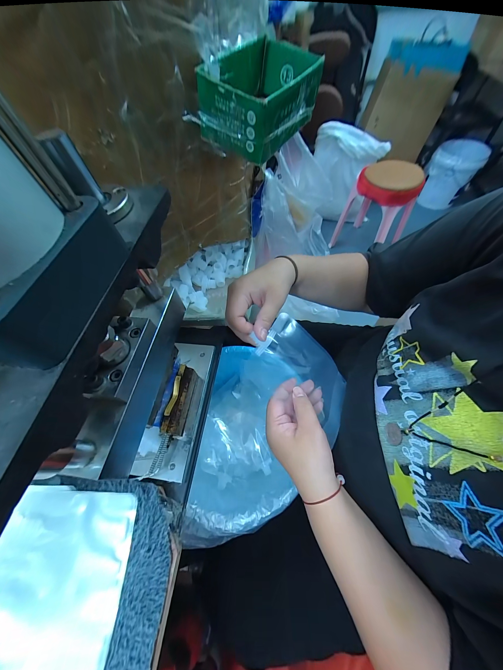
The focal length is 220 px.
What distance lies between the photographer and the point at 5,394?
0.107 metres

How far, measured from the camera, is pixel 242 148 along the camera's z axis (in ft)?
0.893

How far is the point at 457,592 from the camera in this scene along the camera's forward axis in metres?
0.200

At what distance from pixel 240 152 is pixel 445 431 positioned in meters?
0.388

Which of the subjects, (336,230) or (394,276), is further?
(336,230)

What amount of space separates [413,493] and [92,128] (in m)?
0.507

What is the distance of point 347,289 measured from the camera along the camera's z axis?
15.17 inches

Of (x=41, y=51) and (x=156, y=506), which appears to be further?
(x=156, y=506)

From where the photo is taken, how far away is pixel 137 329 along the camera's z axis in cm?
22.4

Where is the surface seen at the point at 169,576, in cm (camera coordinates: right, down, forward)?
(-9.9, 29.1, 26.9)

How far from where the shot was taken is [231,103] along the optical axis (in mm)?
240

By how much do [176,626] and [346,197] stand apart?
6.232 feet

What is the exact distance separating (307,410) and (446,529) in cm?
15.6

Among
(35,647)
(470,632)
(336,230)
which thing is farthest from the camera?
(336,230)

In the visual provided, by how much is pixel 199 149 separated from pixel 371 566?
53.1 cm

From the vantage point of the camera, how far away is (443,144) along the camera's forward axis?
132.5 centimetres

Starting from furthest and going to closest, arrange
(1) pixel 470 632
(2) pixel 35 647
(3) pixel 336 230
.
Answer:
(3) pixel 336 230
(2) pixel 35 647
(1) pixel 470 632

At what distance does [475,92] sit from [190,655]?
8.314 ft

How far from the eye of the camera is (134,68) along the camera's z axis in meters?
0.224

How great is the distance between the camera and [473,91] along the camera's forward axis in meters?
1.184

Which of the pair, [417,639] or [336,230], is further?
[336,230]

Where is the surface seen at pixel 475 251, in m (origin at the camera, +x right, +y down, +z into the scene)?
(0.233, -0.087, 0.233)

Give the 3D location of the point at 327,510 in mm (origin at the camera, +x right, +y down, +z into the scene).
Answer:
(85, 196, 250)
